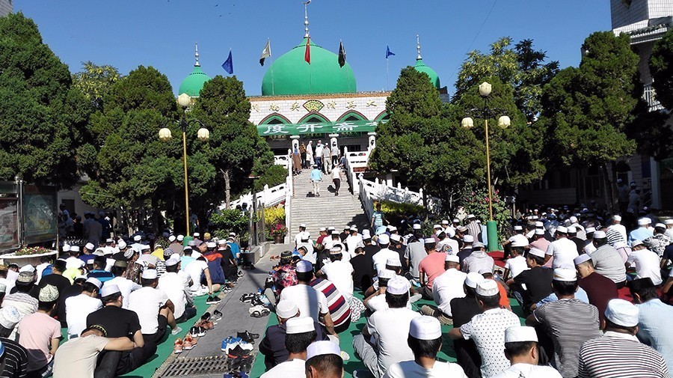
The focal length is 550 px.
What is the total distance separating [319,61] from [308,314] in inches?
1394

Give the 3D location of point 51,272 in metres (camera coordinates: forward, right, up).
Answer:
(9.68, -4.98, -1.46)

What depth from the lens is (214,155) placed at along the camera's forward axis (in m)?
20.5

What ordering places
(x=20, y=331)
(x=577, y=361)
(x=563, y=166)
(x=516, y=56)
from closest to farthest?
(x=577, y=361), (x=20, y=331), (x=563, y=166), (x=516, y=56)

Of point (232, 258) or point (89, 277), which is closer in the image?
point (89, 277)

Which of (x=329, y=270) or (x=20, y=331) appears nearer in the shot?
(x=20, y=331)

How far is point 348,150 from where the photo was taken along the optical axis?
37062mm

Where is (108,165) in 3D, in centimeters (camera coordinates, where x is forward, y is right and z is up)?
(1688, -694, 73)

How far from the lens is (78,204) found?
26.1m

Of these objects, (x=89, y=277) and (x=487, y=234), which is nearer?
(x=89, y=277)

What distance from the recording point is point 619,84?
15453 mm

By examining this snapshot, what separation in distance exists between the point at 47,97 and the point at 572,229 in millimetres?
14255

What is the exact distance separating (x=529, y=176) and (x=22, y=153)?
53.8 ft

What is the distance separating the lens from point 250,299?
10.3 metres

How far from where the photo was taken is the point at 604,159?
49.9 feet

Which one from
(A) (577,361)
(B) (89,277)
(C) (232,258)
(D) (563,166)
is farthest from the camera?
(D) (563,166)

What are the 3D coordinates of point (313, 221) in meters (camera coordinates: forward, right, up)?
(21.59, -0.89, -1.25)

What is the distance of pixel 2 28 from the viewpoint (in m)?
16.1

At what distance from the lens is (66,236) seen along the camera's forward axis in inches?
742

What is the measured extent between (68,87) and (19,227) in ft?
17.3

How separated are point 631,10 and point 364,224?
14.6 meters

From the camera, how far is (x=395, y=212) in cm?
2100

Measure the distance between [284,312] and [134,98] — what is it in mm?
15839
